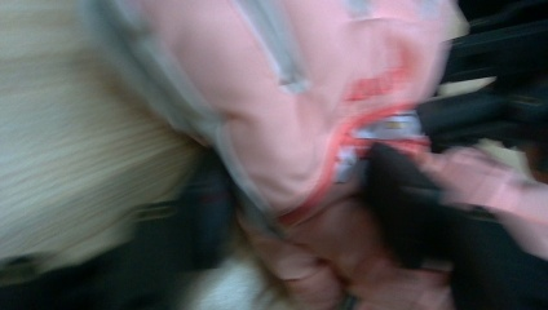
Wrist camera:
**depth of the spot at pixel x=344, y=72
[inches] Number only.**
3.6

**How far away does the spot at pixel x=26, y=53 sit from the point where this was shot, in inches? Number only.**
3.7

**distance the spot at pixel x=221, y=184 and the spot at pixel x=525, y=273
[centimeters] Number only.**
6.9

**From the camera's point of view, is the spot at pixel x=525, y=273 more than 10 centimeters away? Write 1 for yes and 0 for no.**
0

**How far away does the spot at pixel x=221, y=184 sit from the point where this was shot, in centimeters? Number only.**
8.2

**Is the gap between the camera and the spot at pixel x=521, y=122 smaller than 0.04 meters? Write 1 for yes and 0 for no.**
0

